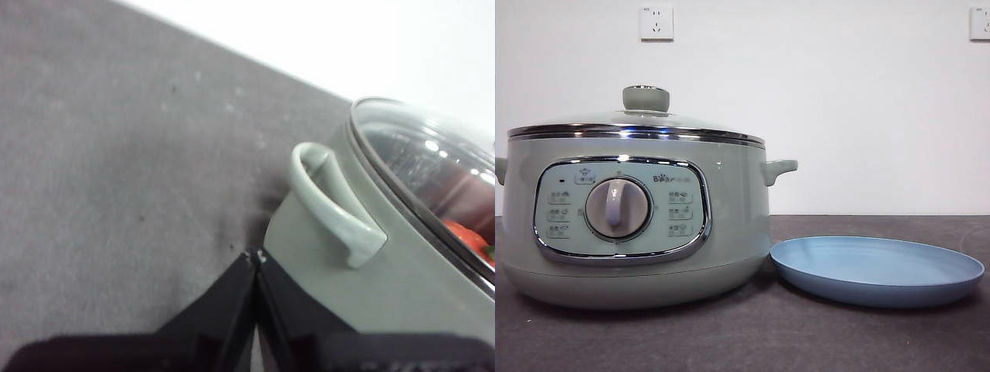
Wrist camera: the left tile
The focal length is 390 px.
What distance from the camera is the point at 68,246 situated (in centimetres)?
24.9

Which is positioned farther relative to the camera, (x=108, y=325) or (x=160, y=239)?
(x=160, y=239)

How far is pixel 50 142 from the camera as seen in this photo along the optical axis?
1.031 feet

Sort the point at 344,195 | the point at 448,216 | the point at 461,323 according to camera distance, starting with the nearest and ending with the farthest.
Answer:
1. the point at 461,323
2. the point at 344,195
3. the point at 448,216

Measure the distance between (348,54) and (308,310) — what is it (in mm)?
777

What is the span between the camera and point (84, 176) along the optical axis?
0.30 meters

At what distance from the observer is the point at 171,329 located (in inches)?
3.19

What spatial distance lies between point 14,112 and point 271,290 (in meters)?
0.31

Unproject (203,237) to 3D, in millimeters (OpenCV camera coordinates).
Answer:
(-35, 41, 309)

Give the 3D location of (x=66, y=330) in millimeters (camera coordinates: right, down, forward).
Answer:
(-96, 77, 211)

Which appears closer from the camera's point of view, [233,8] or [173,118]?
[173,118]

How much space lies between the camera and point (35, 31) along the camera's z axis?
1.450ft

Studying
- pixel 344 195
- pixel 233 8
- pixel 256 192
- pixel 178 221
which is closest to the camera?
pixel 344 195

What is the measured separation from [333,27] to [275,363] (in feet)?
2.48

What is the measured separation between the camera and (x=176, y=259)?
0.921ft

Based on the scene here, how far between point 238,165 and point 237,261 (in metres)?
0.30

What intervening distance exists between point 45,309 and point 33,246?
0.04 meters

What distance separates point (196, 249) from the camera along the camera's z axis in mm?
297

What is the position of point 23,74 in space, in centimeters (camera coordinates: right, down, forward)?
(-21.0, -10.4, 36.8)

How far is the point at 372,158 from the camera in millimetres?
206

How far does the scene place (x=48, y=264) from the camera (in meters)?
0.23

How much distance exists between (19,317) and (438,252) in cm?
20.8
